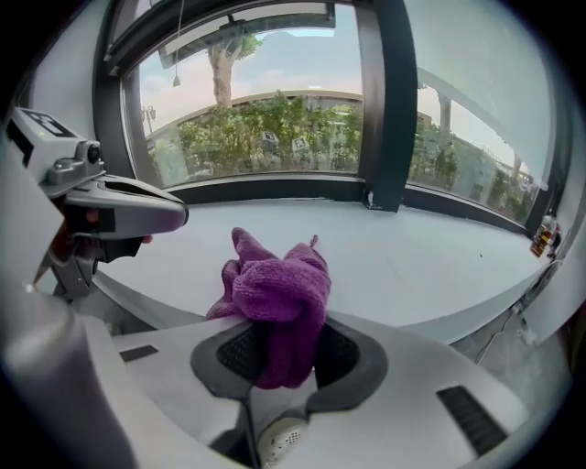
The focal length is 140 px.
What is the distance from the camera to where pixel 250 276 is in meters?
0.080

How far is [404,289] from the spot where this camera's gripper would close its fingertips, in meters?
0.135

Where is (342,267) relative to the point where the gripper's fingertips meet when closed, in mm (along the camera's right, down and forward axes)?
(68, -18, 55)

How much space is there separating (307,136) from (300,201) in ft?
0.627

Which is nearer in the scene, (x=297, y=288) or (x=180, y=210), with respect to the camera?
(x=297, y=288)

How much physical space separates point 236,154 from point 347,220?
1.205 feet

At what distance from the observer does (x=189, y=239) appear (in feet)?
0.732

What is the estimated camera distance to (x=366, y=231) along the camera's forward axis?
0.217 m

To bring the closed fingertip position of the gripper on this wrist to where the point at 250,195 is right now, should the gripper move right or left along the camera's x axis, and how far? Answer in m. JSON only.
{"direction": "left", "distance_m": 0.102}

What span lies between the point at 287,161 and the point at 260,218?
214 mm

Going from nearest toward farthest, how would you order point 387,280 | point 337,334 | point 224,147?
point 337,334, point 387,280, point 224,147

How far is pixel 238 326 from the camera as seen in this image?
0.068 m

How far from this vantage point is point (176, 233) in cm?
24.4

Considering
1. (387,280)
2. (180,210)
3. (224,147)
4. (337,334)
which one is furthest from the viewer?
(224,147)

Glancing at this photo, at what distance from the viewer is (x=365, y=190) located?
0.293m

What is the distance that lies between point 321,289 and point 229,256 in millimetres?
149

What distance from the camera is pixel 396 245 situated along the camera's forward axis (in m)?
0.186

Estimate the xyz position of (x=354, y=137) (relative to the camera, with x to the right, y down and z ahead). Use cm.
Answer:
(16.5, -26.9, 30.5)

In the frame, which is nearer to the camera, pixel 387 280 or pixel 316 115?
pixel 387 280

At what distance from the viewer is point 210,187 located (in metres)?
0.331

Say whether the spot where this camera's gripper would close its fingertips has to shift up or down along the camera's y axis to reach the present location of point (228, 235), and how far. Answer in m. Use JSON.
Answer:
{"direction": "up", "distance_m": 0.057}

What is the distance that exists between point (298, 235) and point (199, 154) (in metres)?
0.443

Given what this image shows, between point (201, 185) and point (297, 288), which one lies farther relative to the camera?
point (201, 185)

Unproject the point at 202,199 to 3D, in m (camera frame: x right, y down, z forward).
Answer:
(-0.260, -0.113, 0.351)

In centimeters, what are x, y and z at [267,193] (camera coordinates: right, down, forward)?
(-6.3, -11.1, 33.3)

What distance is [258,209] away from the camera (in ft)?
0.972

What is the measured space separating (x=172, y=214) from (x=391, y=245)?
27.1 centimetres
